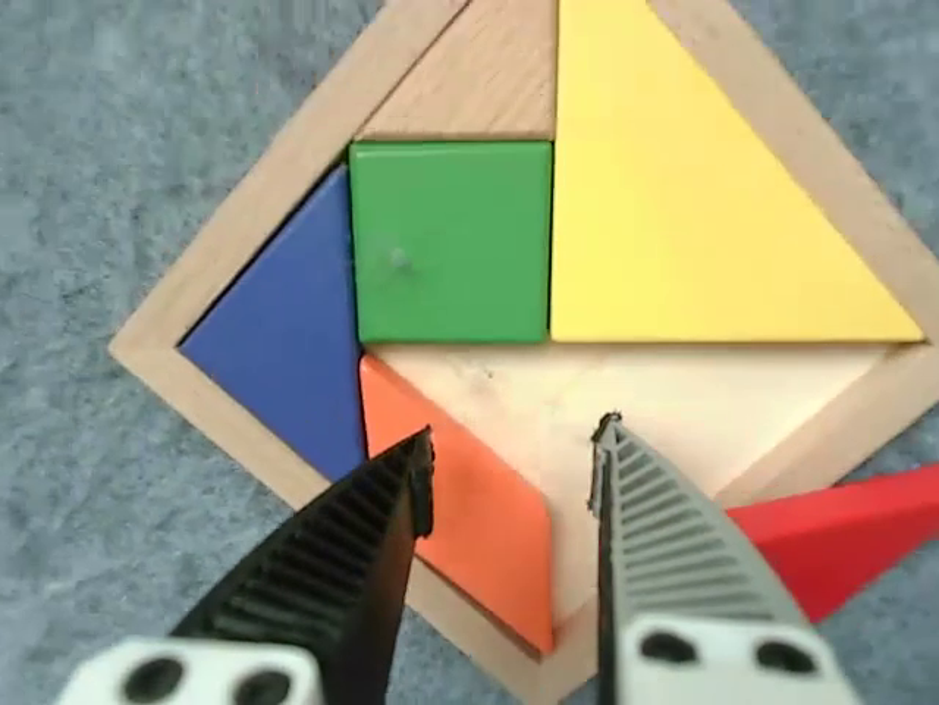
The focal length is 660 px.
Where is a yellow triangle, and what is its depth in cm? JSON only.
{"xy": [690, 206], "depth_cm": 11.5}
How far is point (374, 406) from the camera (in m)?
0.128
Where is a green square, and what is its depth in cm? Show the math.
Position in the image: (452, 240)
Opposite edges: (451, 141), (451, 342)
Size in pixels = 342 − 141 = 201 px
Actual size ≈ 3.5 cm
Depth = focal length × actual size / size in pixels = 660 × 3.5 / 201 = 11.5 cm
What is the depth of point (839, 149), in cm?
11.2
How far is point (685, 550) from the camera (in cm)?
9.1
